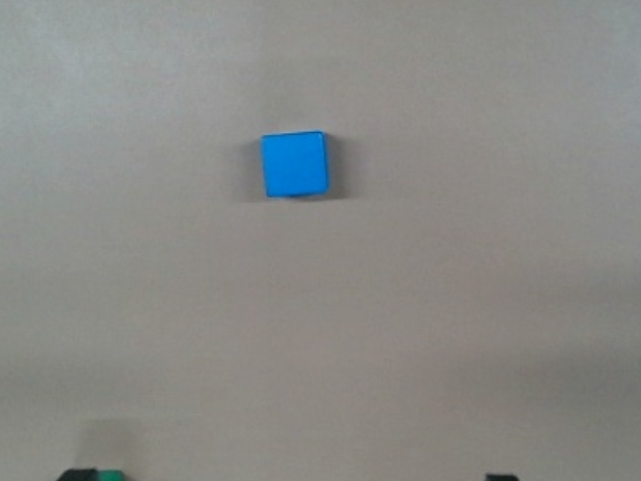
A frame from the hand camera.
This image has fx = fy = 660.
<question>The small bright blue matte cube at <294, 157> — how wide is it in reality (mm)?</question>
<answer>about 50 mm</answer>
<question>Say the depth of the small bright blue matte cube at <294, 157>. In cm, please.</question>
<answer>about 51.9 cm</answer>
